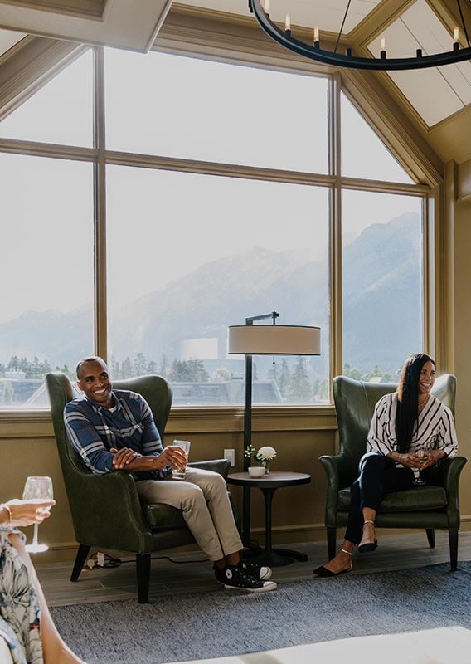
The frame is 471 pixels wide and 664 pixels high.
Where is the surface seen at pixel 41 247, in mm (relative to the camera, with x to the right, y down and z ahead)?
(-1136, -494, 4438)

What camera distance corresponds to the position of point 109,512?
3633 millimetres

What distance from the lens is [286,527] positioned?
15.7 ft

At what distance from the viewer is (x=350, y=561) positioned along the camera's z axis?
157 inches

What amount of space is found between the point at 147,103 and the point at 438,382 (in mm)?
2554

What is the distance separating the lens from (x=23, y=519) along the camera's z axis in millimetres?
2150

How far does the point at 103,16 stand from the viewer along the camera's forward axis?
2924 mm

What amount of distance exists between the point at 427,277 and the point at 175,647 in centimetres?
333

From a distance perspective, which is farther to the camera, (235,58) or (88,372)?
(235,58)

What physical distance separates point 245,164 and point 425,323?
170 cm

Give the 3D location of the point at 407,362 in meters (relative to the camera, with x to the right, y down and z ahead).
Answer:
(1.00, 0.18, 4.41)

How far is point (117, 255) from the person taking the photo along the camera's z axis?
15.1 feet

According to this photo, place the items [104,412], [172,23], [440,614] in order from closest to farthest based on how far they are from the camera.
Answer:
[440,614]
[104,412]
[172,23]

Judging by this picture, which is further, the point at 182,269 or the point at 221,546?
the point at 182,269

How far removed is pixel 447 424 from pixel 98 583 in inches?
82.5

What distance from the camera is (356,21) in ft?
16.1

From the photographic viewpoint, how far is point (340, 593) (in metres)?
3.59

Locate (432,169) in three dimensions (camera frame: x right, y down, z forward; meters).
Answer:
(1.39, -1.14, 5.34)

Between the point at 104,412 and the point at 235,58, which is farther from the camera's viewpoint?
the point at 235,58

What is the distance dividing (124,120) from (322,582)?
2.92 metres

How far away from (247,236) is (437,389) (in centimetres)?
157

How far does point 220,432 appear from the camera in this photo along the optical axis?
4.67m

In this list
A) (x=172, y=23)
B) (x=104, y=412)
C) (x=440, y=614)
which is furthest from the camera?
(x=172, y=23)
